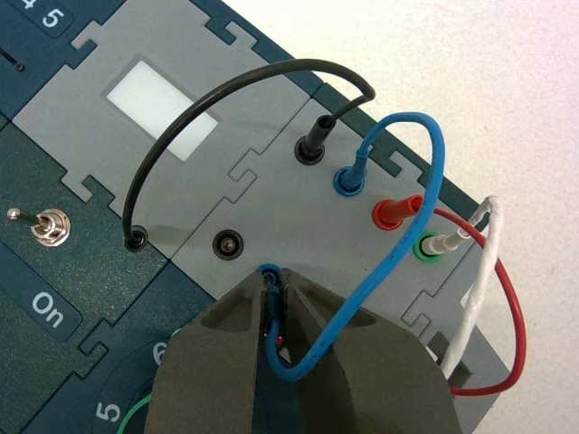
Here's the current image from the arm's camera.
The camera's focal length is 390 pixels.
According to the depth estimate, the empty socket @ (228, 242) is 17 cm from the camera.
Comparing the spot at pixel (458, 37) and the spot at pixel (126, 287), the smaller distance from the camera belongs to the spot at pixel (126, 287).
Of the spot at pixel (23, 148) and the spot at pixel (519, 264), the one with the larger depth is the spot at pixel (519, 264).
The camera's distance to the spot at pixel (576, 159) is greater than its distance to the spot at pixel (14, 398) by 14 cm.
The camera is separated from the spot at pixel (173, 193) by 17 cm.
